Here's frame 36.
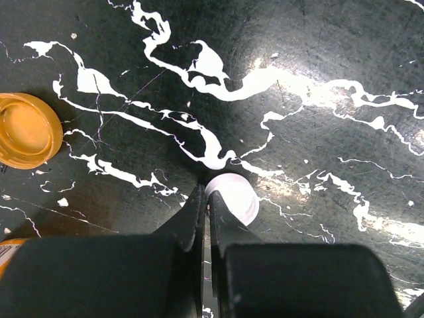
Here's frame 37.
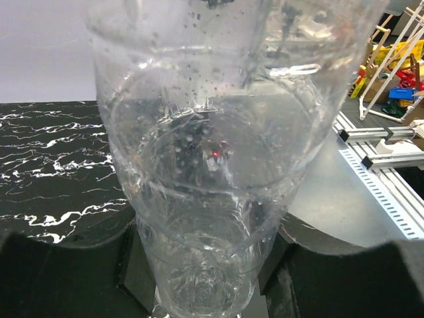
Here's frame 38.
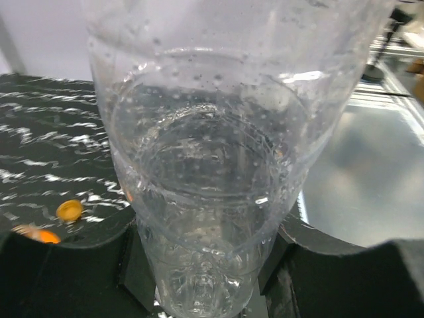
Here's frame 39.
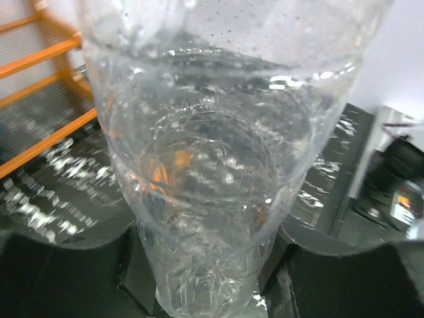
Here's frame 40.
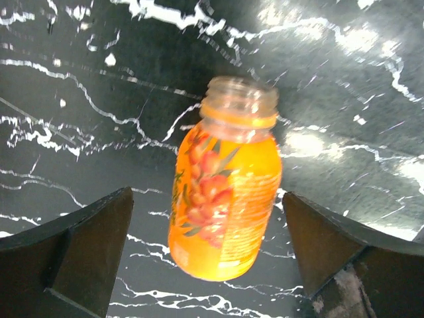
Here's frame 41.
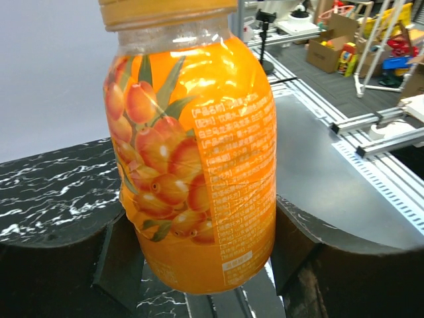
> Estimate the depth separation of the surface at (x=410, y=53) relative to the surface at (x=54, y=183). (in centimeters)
About 176.1cm.
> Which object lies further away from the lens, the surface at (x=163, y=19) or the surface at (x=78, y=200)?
Farther: the surface at (x=78, y=200)
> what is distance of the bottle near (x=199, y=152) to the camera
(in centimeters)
I'd estimate 7.3cm.
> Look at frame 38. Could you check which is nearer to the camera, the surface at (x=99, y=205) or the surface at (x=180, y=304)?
That's the surface at (x=180, y=304).
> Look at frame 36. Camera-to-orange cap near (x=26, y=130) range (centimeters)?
It's roughly 14.5cm from the lens.
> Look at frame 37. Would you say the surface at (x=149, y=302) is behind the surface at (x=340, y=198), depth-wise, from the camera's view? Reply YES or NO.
NO
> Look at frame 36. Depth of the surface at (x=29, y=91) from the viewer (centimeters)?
Its depth is about 13.9cm.
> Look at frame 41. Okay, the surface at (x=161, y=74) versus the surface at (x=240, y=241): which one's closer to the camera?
The surface at (x=161, y=74) sits closer.
